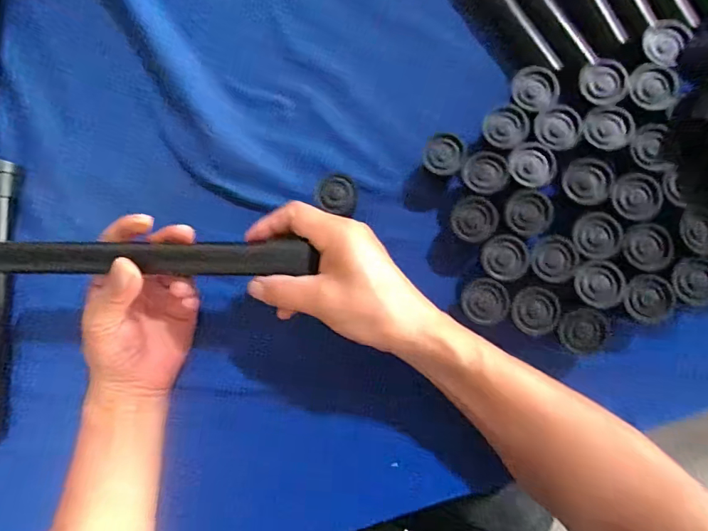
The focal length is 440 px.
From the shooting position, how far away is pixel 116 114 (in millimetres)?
417

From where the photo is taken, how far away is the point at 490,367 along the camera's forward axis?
0.963 ft

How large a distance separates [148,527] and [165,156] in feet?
1.040

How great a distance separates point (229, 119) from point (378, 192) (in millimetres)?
157

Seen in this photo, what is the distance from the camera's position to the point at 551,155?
0.335 meters

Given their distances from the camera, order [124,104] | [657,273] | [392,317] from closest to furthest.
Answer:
[392,317] → [657,273] → [124,104]

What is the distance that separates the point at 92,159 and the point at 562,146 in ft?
1.363

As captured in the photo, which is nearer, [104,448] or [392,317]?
[392,317]

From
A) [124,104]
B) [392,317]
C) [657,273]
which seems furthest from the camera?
[124,104]

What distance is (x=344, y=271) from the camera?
0.285m

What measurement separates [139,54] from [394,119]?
247mm

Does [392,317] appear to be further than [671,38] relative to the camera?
No

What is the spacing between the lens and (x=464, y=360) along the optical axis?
0.290m

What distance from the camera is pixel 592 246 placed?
324 millimetres

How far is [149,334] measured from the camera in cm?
35.2

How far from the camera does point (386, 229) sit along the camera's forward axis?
0.384m

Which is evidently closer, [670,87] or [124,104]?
[670,87]

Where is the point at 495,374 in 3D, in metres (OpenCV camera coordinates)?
(0.096, 0.073, 0.293)

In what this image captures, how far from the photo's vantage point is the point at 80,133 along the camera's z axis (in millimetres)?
421

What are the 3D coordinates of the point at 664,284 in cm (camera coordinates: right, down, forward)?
(22.8, 1.4, 31.8)

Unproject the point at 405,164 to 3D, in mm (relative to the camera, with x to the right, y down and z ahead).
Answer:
(46, -89, 384)

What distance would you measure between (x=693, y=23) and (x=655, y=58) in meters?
0.039

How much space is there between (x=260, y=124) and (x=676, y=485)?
42.3 centimetres
